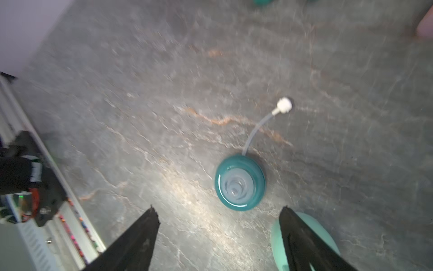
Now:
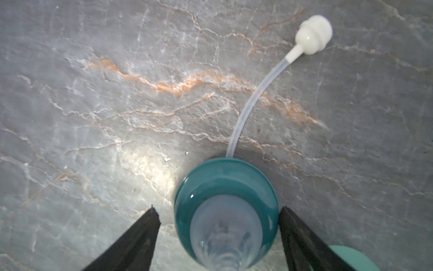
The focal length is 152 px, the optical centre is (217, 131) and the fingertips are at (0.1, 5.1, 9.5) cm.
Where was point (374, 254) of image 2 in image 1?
[322, 220]
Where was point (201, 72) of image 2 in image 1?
[232, 115]
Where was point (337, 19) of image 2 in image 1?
[297, 96]
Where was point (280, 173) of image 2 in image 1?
[268, 167]
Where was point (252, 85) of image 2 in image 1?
[255, 123]
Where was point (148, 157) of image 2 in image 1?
[203, 153]
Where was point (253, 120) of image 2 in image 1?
[255, 139]
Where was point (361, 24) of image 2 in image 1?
[309, 98]
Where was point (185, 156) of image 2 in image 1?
[220, 154]
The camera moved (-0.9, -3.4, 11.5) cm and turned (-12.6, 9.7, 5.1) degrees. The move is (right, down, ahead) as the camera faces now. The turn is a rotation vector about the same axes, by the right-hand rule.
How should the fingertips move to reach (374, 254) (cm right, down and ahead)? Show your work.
In image 1: (322, 220)
Lens distortion: small
Without the rotation = (322, 220) rotated by (12.6, -9.7, -5.1) degrees = (286, 167)
Disparity in x = 286 − 374 = -88 px
Pixels from centre = 286 − 217 = 69 px
Depth = (focal length × move right − pixels from centre × move ahead) / disparity = (152 × (-0.9) − 69 × 11.5) / (-88) = (-136.8 − 793.5) / (-88) = -930.3 / (-88) = 10.6 cm
Right of the camera ≈ 11.0 cm
Down from the camera ≈ 8.0 cm
Offset = (right, down, depth) − fingertips = (11.0, 8.0, 10.6) − (0.1, 5.1, 9.5) = (10.9, 2.9, 1.1) cm
Between the fingers? no
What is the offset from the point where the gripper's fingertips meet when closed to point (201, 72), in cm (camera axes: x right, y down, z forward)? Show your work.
In image 1: (232, 115)
Lens distortion: small
Without the rotation = (232, 115) rotated by (12.6, -9.7, -5.1) degrees = (203, 80)
Disparity in y = 80 − 72 = 8 px, too small to triangulate
Depth by eye ≈ 10.7 cm
Right of the camera ≈ -1.1 cm
Down from the camera ≈ -3.9 cm
Offset = (right, down, depth) − fingertips = (-1.1, -3.9, 10.7) − (0.1, 5.1, 9.5) = (-1.2, -9.0, 1.2) cm
Between the fingers? no
